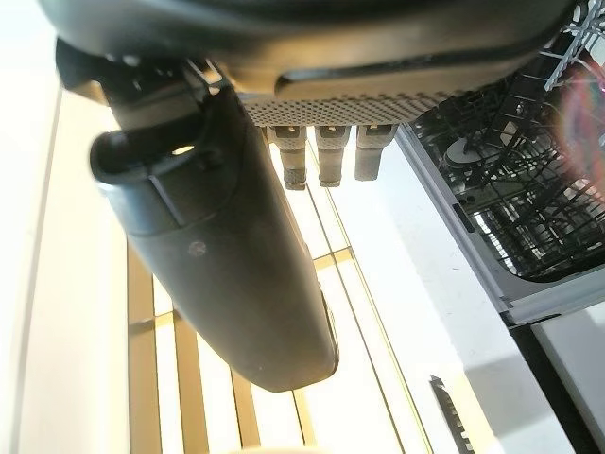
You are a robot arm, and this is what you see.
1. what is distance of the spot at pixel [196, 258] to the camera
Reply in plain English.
That's 0.061 meters.
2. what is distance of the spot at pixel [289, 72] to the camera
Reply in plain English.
That's 0.051 meters.
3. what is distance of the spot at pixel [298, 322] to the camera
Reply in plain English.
That's 0.082 meters.
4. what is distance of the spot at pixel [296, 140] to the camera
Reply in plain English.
That's 0.136 meters.
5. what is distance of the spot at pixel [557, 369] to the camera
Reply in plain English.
That's 0.218 meters.
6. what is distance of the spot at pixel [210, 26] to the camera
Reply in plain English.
That's 0.041 meters.
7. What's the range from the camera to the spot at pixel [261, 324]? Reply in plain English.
Depth: 0.077 meters.
